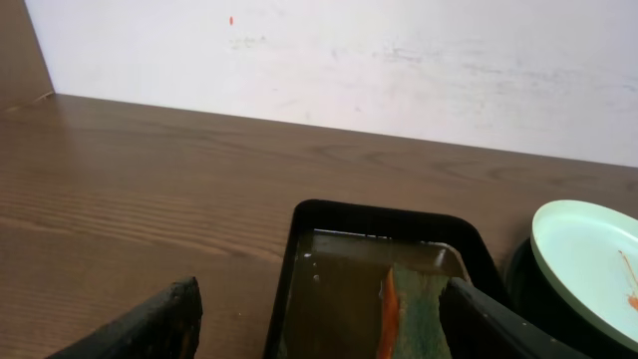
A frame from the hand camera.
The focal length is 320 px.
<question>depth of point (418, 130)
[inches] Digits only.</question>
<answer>24.0</answer>
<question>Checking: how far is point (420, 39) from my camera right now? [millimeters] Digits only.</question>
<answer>524</answer>
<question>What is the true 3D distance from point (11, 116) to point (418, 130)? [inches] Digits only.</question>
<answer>27.2</answer>
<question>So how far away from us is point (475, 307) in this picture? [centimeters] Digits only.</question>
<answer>7.9</answer>
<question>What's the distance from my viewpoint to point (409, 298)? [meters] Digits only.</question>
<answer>0.257</answer>
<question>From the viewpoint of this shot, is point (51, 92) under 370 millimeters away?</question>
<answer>no</answer>
